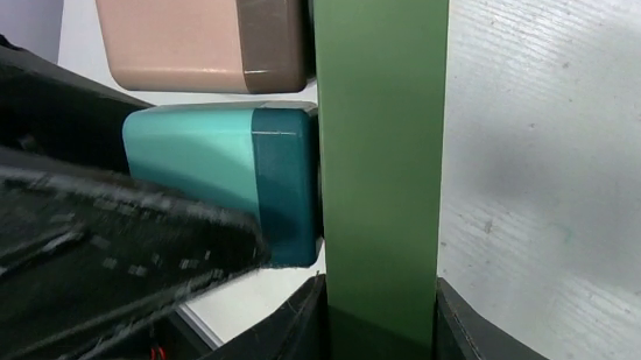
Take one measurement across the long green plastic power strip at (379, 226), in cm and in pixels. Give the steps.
Real size ≈ 2.7 cm
Opposite edges: (324, 226), (437, 226)
Apparent size = 437 - 324 = 113 px
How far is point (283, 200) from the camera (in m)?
0.11
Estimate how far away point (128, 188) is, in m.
0.09
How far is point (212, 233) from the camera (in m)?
0.10
